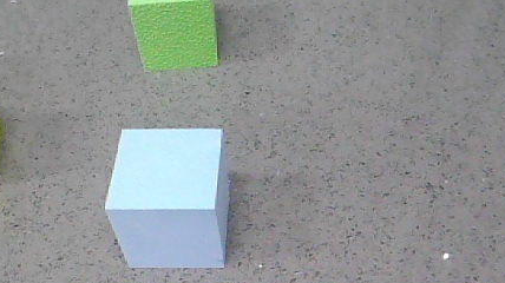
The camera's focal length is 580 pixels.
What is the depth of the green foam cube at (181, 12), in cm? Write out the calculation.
Actual size ≈ 6.1 cm
Endpoints: (132, 16), (214, 11)
Size in pixels = √((214 - 132)² + (16 - 11)²) = 82 px
Depth = focal length × actual size / size in pixels = 580 × 6.1 / 82 = 43.1 cm
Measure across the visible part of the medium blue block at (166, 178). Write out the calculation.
Actual size ≈ 8.3 cm
Endpoints: (166, 129), (166, 267)
Size in pixels = 267 - 129 = 138 px
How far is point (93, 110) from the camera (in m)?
0.450
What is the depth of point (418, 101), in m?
0.438
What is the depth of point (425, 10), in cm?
50.9
